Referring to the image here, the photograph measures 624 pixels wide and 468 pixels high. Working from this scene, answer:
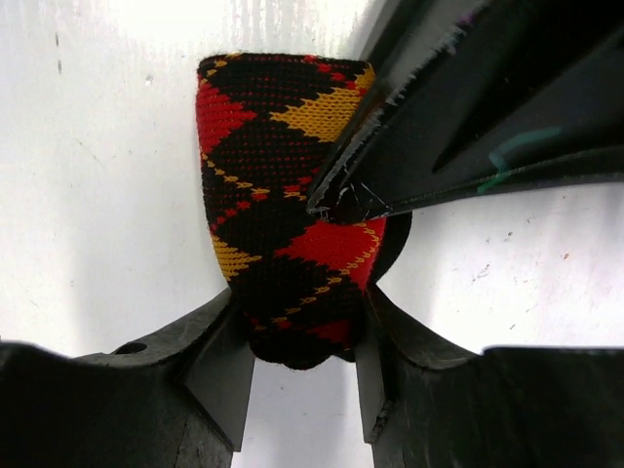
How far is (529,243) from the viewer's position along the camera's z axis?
166 mm

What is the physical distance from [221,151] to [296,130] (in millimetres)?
19

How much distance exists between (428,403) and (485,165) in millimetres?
66

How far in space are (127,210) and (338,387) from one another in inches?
4.64

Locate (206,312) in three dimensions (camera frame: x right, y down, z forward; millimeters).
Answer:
(-30, 21, 101)

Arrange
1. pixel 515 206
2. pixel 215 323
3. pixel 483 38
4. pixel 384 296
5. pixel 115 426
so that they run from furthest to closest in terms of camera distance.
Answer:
pixel 515 206, pixel 384 296, pixel 215 323, pixel 483 38, pixel 115 426

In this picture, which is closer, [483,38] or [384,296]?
[483,38]

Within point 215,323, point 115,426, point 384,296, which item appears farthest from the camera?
point 384,296

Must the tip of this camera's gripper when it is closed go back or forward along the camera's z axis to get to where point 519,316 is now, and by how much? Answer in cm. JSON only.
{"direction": "forward", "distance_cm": 2.8}

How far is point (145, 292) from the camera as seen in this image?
15.0 cm

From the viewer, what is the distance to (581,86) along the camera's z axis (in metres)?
0.078

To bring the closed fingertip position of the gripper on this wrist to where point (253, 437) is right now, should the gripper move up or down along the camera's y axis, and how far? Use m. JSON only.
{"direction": "down", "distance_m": 0.078}

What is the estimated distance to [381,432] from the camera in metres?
0.068

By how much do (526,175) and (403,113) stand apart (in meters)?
0.038

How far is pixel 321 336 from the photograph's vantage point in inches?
4.41

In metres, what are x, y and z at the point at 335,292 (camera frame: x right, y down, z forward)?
(0.004, 0.017, 0.108)

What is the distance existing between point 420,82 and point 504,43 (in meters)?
0.017

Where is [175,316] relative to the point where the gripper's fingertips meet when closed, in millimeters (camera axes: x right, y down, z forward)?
(-53, 16, 5)

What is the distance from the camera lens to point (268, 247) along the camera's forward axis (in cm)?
10.0

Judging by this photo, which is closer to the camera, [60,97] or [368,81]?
[368,81]

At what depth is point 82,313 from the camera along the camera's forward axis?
14.9 cm

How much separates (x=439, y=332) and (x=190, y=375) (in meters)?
0.134

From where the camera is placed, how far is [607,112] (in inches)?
3.28

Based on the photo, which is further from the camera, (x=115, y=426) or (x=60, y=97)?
(x=60, y=97)

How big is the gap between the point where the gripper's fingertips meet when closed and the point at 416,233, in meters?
0.049

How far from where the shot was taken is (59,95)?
0.410 ft

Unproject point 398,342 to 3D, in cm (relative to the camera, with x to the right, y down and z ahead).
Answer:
(1.6, 2.3, 8.1)
